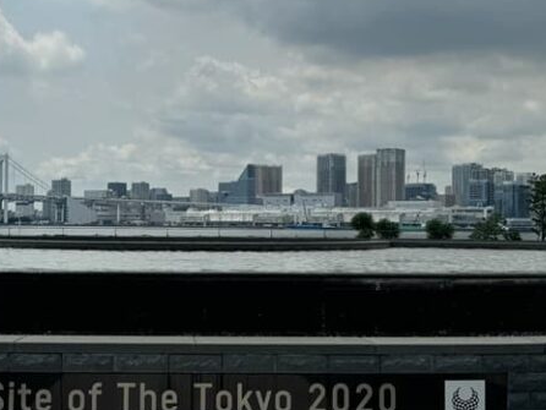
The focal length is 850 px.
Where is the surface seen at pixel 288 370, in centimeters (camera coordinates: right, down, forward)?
(11, 132, 688)

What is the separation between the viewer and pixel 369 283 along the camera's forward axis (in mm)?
7662

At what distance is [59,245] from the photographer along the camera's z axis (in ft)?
59.7

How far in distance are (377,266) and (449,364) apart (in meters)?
6.63

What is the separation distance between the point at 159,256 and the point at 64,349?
931cm

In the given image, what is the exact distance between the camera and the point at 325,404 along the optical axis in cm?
691

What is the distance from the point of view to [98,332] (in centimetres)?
731

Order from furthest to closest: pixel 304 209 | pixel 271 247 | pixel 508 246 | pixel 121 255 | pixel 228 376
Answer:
pixel 304 209, pixel 508 246, pixel 271 247, pixel 121 255, pixel 228 376

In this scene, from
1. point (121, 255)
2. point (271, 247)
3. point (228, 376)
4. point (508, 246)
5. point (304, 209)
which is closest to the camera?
point (228, 376)

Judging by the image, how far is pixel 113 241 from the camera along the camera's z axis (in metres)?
18.3

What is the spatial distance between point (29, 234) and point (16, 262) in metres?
14.6

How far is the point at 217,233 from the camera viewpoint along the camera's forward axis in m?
28.7

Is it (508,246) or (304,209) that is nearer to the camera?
(508,246)

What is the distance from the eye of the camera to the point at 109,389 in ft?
22.0

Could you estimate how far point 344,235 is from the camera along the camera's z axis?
3313 centimetres

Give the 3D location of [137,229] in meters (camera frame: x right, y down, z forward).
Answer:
(-5.59, 1.02, 34.70)

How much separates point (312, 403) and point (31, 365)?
227cm

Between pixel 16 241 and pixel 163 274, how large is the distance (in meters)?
13.0

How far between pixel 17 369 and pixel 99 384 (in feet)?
2.20

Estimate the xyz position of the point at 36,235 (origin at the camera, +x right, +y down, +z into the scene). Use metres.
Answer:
(-6.84, 0.90, 24.06)

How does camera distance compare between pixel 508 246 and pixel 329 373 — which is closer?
pixel 329 373

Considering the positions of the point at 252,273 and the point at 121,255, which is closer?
the point at 252,273

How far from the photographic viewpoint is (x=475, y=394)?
7105mm
